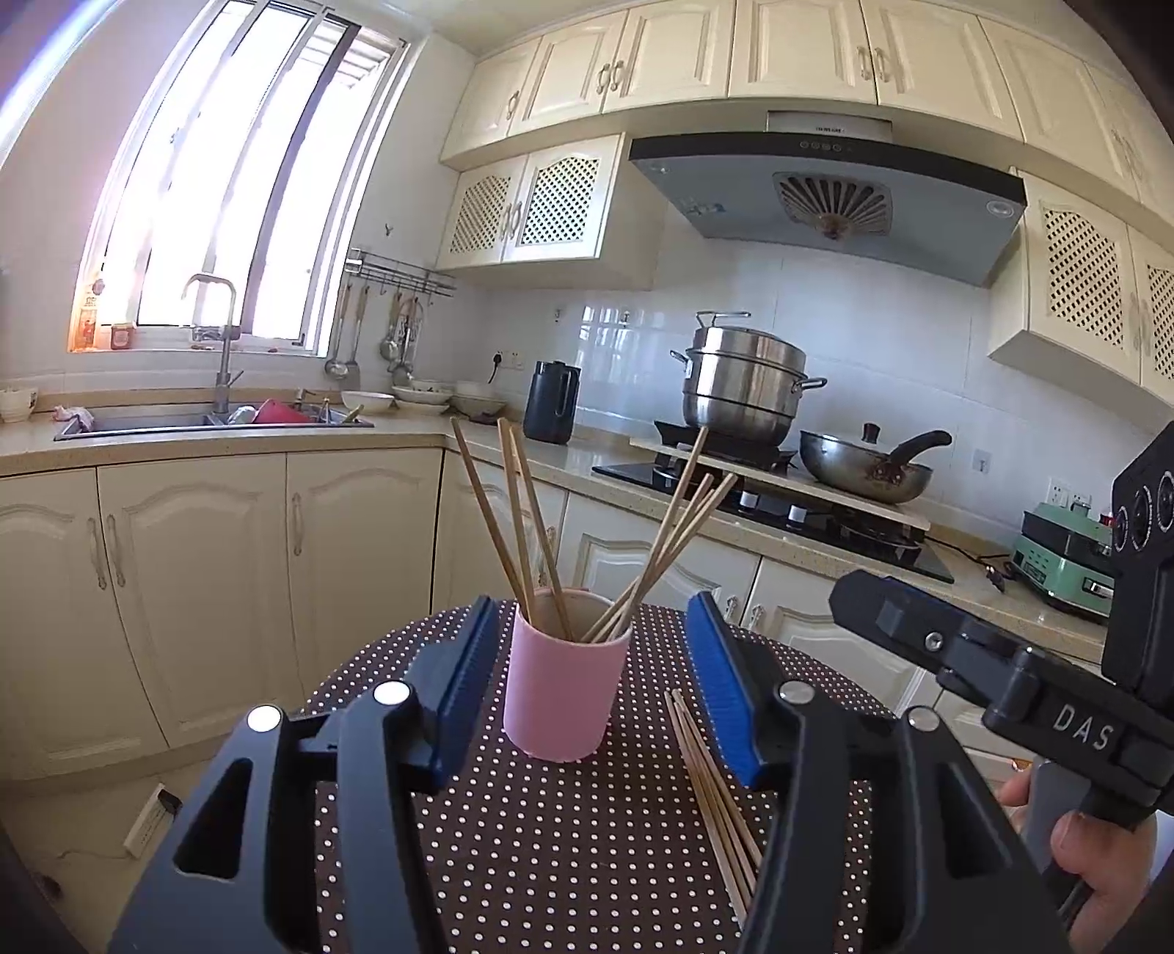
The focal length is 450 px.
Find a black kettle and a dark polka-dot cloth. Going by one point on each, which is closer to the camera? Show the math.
Black kettle: pixel (552, 398), depth ≈ 125.8 cm
Dark polka-dot cloth: pixel (588, 856), depth ≈ 21.0 cm
Comparison: 21.0 < 125.8
Closer to the camera: dark polka-dot cloth
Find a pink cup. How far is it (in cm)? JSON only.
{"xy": [560, 684], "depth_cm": 27.5}
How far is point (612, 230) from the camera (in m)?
1.137
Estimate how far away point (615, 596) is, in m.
0.887
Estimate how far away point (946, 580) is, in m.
0.597
